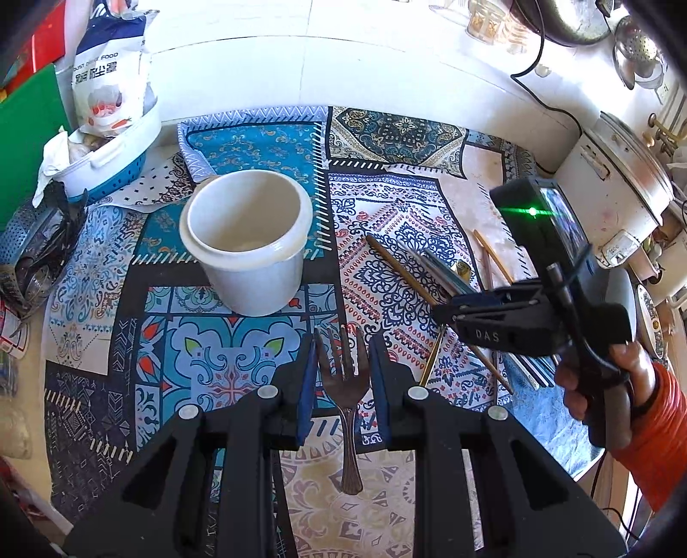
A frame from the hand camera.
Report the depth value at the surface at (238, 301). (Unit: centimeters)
19.3 centimeters

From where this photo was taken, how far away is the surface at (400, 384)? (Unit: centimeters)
8.5 centimeters

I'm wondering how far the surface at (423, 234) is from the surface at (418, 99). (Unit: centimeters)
23.0 centimeters

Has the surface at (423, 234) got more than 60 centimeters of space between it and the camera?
no

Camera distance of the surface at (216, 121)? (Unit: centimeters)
30.3 centimeters

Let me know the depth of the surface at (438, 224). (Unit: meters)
0.322 meters

